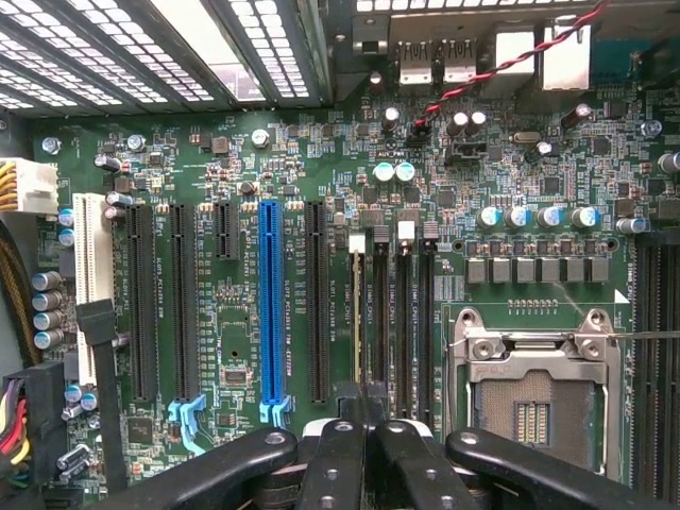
Tell me the distance from the camera to the motherboard at (234, 351). 19.6 cm
Tell me the distance from the camera to the spot at pixel (571, 237). 18.4 cm
Tell me the distance from the camera to the spot at pixel (239, 288). 19.4 cm
Tell me the distance from the camera to the spot at pixel (184, 452). 19.9 cm
Tell me the distance from the camera to the spot at pixel (460, 169). 18.6 cm
Tell me the distance from the camera to the spot at pixel (36, 176). 18.4 cm
How far back from the lens is the spot at pixel (217, 333)? 19.6 cm
